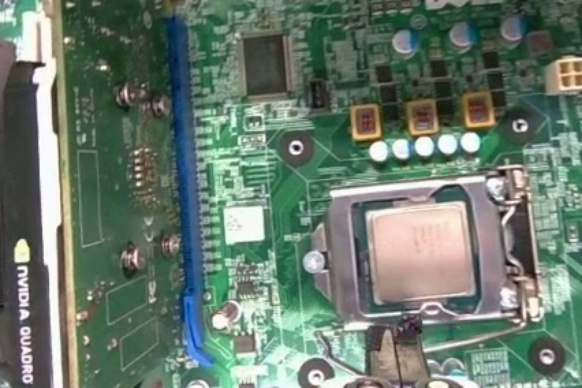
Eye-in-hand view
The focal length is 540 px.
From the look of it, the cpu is 17.2 cm from the camera.
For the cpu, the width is 3.3 cm.
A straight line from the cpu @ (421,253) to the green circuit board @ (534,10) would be 9.0 cm long.
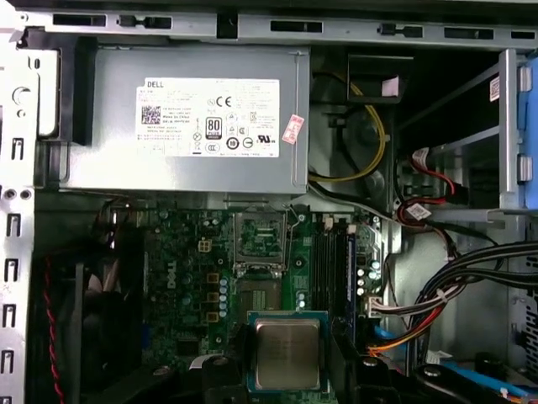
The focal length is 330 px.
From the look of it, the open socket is 32.0 cm from the camera.
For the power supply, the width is 7.9 cm.
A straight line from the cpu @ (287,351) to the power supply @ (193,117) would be 12.7 cm long.
